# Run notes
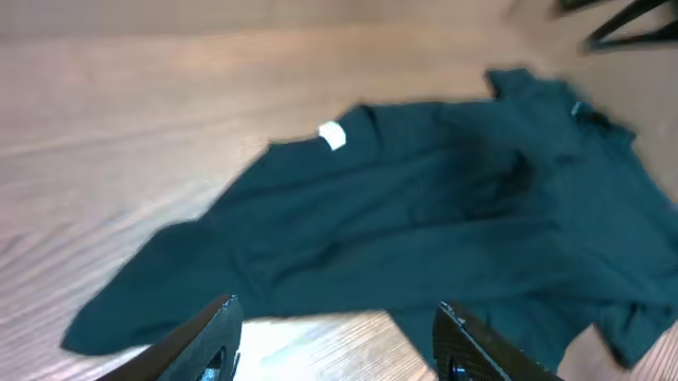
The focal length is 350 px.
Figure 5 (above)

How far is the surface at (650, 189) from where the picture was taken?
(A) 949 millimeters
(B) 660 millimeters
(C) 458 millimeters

B

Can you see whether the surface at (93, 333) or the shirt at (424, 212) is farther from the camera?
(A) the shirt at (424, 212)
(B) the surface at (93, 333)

A

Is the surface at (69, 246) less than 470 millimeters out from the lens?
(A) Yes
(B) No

A

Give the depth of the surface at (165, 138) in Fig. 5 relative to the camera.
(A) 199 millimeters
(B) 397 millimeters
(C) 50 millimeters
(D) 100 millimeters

B

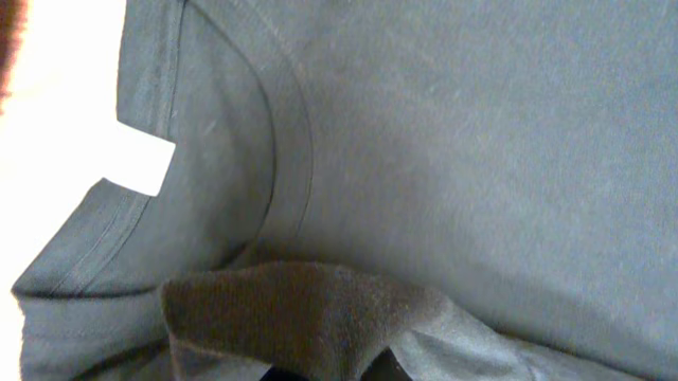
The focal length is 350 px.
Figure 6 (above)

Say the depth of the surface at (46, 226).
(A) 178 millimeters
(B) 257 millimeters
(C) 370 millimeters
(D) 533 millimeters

A

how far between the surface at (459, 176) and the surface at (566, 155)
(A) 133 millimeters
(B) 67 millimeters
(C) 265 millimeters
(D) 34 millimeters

B

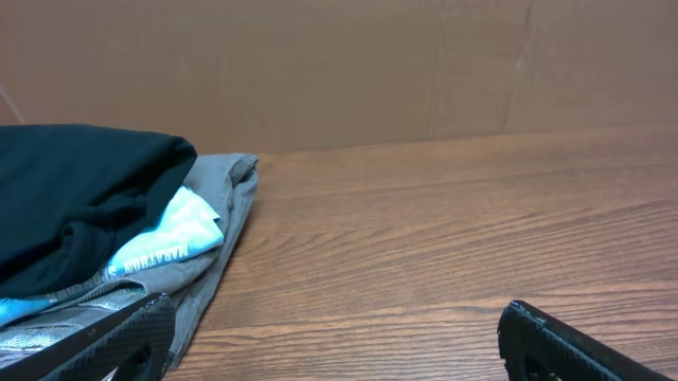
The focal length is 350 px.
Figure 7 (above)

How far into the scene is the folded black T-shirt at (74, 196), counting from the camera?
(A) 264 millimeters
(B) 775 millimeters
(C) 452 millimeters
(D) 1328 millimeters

A

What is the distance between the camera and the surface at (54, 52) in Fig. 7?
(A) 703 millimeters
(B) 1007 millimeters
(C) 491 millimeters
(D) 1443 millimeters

C

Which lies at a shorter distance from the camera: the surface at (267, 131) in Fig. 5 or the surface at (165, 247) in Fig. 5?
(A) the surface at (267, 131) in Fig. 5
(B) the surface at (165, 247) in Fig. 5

B

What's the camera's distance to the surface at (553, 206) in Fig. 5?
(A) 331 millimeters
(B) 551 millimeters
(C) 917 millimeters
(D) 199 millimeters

B

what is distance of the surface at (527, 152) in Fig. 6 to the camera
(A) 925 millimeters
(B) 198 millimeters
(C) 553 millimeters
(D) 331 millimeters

B

